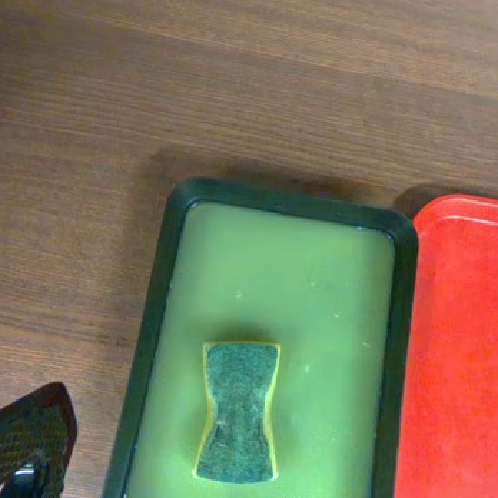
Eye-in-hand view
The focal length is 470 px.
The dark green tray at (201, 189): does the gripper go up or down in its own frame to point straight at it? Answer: Down
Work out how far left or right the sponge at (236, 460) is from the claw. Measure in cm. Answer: 4.6 centimeters to the left
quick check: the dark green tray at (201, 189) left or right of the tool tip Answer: Left
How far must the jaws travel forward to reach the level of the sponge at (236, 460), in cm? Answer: 14.5 centimeters
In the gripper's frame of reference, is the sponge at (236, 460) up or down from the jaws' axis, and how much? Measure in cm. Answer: 19.8 centimeters down
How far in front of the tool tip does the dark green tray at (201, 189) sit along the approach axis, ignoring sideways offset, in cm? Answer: 27.0 centimeters
